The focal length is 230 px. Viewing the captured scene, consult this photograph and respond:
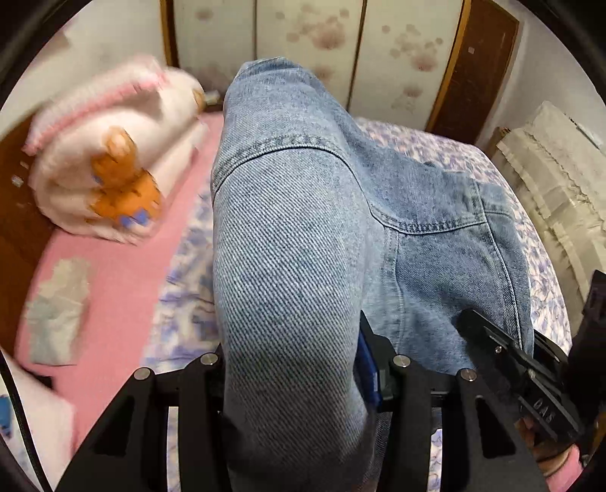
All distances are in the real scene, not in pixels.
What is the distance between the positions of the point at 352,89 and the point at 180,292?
1.877 meters

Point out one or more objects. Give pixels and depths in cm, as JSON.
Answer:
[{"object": "pink sheet", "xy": [125, 273], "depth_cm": 49.1}, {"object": "bed", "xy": [436, 148], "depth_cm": 95.2}]

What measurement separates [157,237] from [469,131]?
2.913 m

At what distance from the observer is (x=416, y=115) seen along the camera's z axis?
1635 millimetres

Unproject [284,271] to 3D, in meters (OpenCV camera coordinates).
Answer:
(-0.006, 0.005, 0.070)

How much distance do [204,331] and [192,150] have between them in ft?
2.178

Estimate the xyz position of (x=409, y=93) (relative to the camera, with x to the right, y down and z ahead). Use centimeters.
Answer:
(88.4, -137.4, 145.4)

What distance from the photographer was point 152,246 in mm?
536

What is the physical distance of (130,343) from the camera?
1.297ft

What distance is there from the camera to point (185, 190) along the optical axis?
64.5 centimetres

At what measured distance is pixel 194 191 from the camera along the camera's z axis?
640 millimetres

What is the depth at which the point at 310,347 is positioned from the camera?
64 mm

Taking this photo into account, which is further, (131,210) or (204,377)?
(131,210)

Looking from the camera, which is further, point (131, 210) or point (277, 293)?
point (131, 210)

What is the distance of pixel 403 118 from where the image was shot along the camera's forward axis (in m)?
1.679

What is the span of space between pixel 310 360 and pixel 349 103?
2.040 metres

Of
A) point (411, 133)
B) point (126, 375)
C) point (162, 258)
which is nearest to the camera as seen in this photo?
point (126, 375)

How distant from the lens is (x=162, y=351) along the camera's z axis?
364 millimetres
